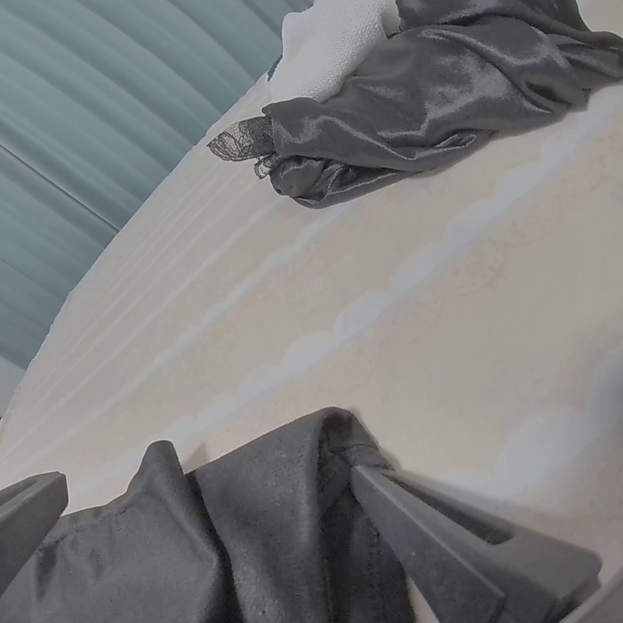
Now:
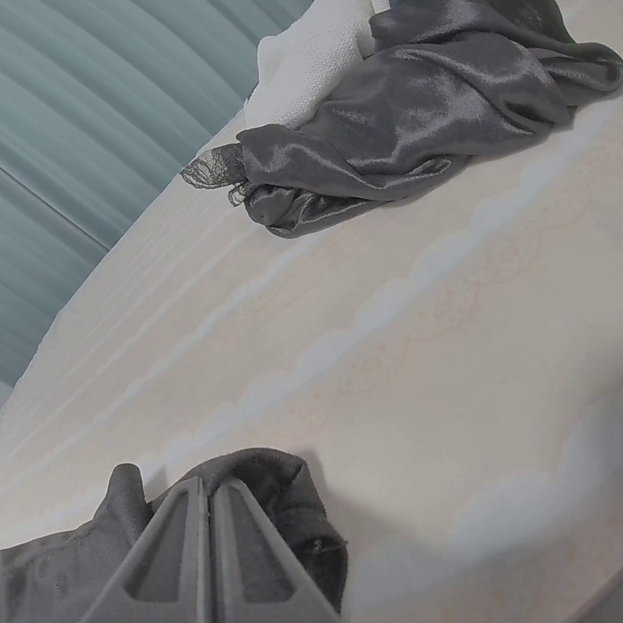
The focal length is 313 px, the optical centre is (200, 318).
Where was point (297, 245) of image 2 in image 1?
[327, 214]
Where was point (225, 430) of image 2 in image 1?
[266, 389]
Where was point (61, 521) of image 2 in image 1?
[90, 496]
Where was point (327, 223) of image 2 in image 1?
[357, 192]
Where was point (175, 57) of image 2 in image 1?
[184, 35]
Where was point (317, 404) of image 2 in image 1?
[360, 358]
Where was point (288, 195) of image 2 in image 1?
[318, 166]
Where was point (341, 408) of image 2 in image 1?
[383, 360]
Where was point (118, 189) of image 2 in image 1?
[128, 169]
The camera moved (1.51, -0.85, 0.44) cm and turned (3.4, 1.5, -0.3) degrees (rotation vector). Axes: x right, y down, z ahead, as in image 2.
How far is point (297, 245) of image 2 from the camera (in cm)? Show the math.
Same point in image 1: (327, 214)
Lens distortion: too large to triangulate
Depth: about 17.5 cm
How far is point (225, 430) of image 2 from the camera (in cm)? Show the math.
Same point in image 1: (266, 389)
Lens distortion: small
With the camera's turn undone = (266, 389) rotated by (-3.4, -1.5, 0.3) degrees = (258, 409)
Parallax in x = 258 - 225 = 33 px
Pixels from centre = 258 - 200 = 58 px
Depth = (focal length * move right - pixels from centre * move ahead) / parallax = (313 * 1.51 - 58 * 0.44) / 33 = (472.63 - 25.52) / 33 = 447.11 / 33 = 13.5 cm
